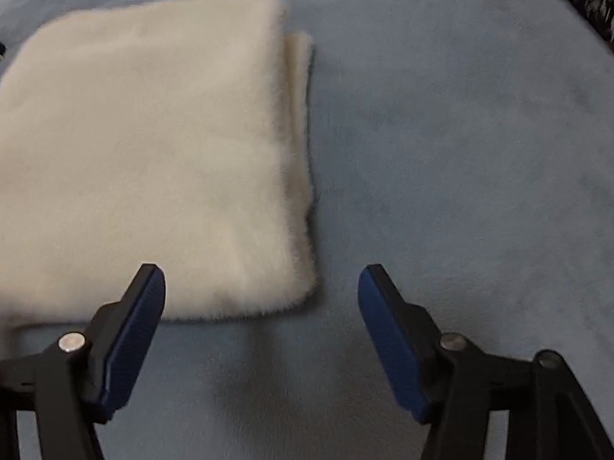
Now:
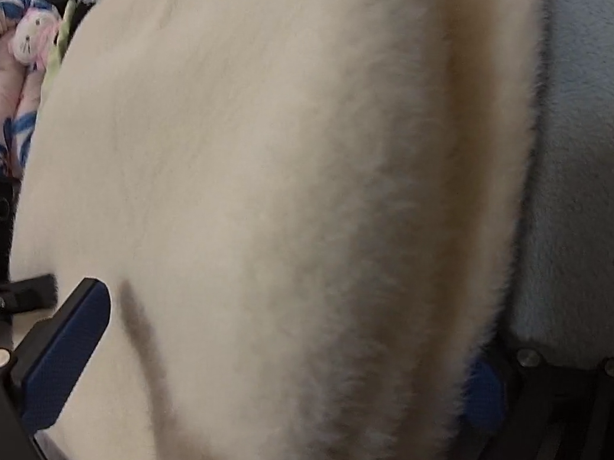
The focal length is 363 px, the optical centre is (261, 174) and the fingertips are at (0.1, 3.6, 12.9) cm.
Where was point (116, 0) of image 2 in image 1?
[80, 24]
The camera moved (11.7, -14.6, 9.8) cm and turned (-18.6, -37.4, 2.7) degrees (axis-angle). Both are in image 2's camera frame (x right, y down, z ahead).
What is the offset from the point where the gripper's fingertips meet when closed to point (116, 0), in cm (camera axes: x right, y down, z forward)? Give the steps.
In image 1: (80, 24)
Lens distortion: too large to triangulate
Estimated depth ≈ 19.5 cm
Right of the camera ≈ -9.1 cm
Down from the camera ≈ -10.9 cm
Offset = (right, down, depth) - fingertips = (-9.1, -10.9, 19.5) - (0.1, 3.6, 12.9) = (-9.2, -14.5, 6.6) cm
Between the fingers? no
